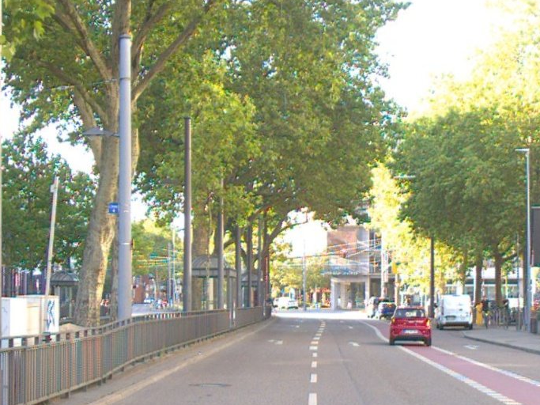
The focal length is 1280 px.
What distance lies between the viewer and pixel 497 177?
7895 centimetres

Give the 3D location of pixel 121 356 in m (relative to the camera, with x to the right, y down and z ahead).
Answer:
(-2.81, 2.75, 23.93)

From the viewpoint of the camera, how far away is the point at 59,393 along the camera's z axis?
18.0 m

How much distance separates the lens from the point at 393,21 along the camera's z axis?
3680 centimetres

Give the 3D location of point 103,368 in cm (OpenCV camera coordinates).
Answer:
(-285, 271, 2176)

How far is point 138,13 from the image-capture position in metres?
39.0

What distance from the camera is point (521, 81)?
259 feet

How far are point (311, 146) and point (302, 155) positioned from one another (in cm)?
84

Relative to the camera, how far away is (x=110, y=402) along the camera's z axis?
18.5m

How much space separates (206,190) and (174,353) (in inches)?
783

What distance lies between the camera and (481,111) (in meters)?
78.2

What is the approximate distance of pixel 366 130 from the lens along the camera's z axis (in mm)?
60281

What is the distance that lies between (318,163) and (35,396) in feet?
148

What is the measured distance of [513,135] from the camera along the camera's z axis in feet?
257

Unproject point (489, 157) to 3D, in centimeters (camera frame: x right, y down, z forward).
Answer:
(1370, -269, 8010)
